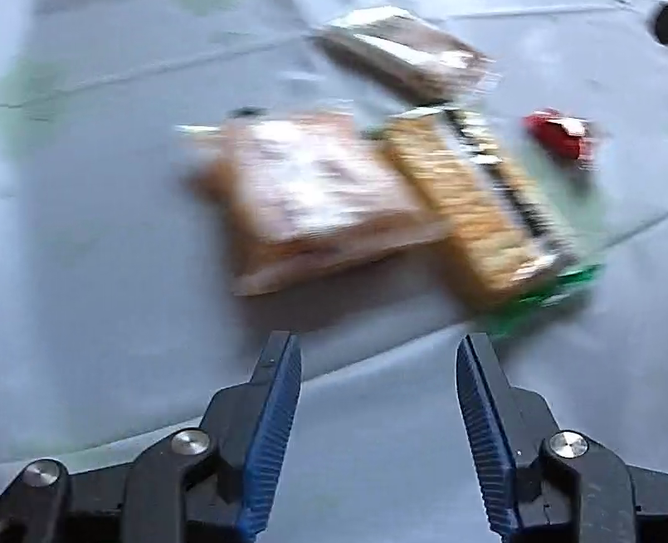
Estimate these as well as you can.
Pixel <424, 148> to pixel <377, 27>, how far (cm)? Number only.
8.8

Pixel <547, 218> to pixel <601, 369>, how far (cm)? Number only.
6.6

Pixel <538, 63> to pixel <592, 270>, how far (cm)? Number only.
14.2

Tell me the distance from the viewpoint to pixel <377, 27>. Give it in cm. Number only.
24.3

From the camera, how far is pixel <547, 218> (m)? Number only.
0.194

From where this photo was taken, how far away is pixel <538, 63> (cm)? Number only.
26.5

